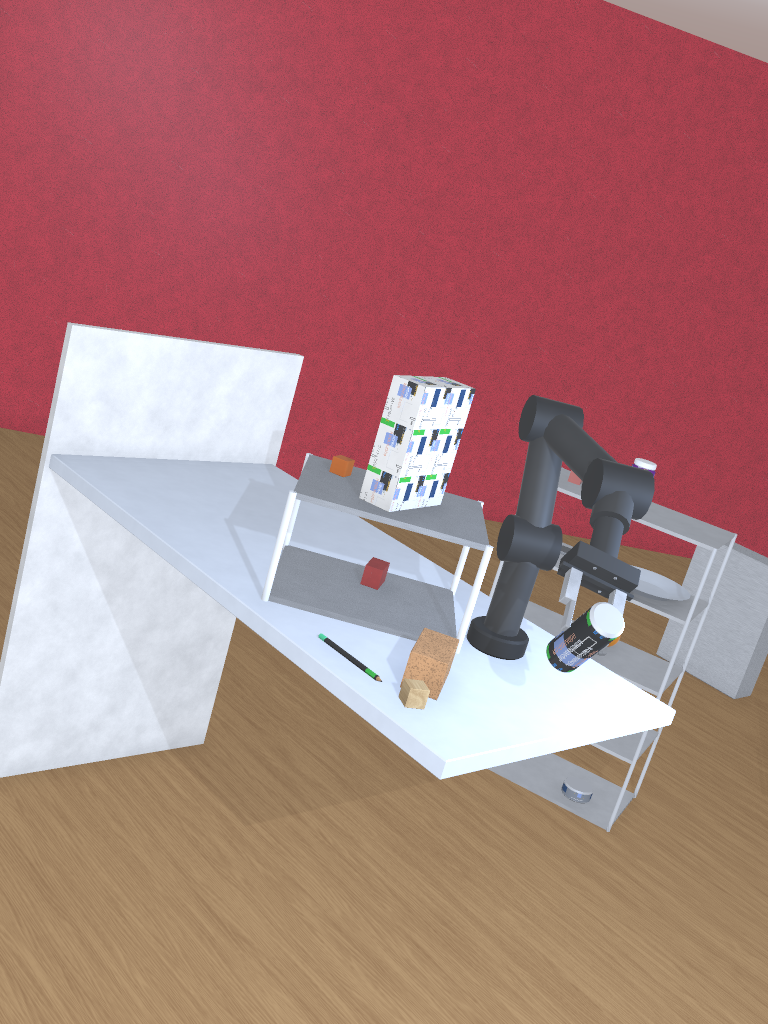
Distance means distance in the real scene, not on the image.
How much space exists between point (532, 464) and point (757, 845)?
185.5 centimetres

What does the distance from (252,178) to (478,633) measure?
3516 millimetres

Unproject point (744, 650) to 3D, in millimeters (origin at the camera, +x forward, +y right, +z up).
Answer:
(4196, 1365, -525)

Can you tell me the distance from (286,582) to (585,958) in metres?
1.183

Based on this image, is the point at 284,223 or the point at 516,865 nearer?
the point at 516,865

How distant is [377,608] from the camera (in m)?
1.887

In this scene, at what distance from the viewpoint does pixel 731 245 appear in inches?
220.23

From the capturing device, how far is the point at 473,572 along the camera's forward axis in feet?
15.875

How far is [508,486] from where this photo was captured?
5722 millimetres

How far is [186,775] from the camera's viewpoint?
2.679 meters

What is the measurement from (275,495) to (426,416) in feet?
2.269

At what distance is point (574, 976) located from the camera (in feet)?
7.730

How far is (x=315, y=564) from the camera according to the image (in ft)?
6.598

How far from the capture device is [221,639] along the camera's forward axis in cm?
274.1

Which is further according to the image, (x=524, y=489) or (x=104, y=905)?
(x=104, y=905)

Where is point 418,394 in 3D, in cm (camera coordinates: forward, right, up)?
(175.1, 5.5, 18.6)

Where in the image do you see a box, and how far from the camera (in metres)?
[416, 442], 1.786 metres

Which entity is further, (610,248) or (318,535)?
(610,248)
